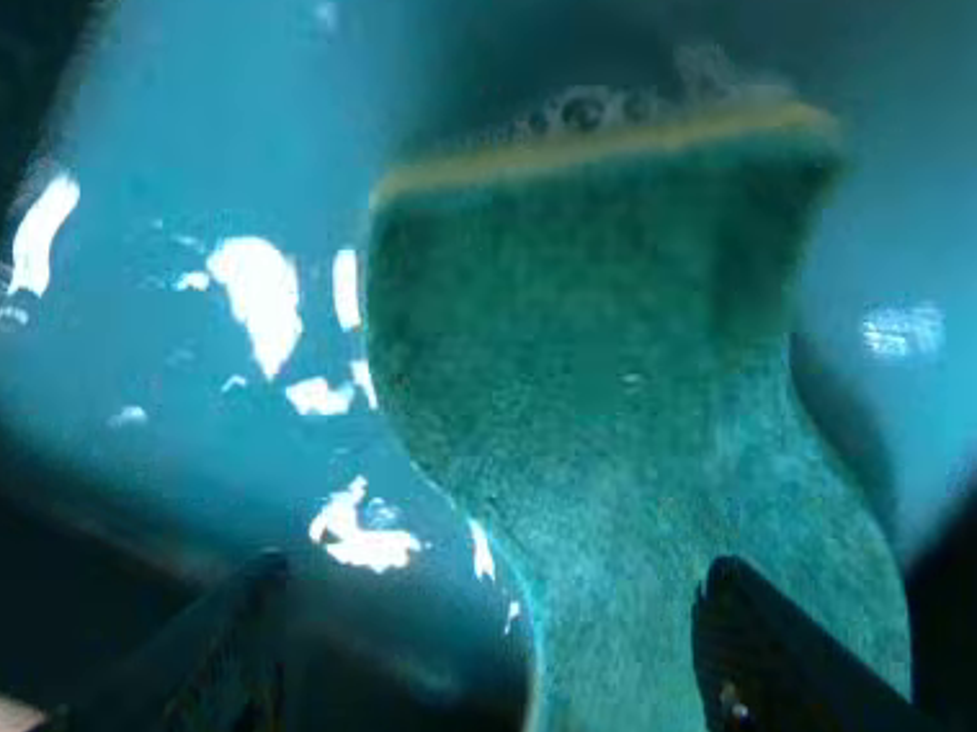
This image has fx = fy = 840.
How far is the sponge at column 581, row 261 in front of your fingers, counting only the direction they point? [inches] approximately 1.6 inches
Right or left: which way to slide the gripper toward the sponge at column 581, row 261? right
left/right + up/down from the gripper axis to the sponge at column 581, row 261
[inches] 0.5 inches to the right, 0.9 inches up
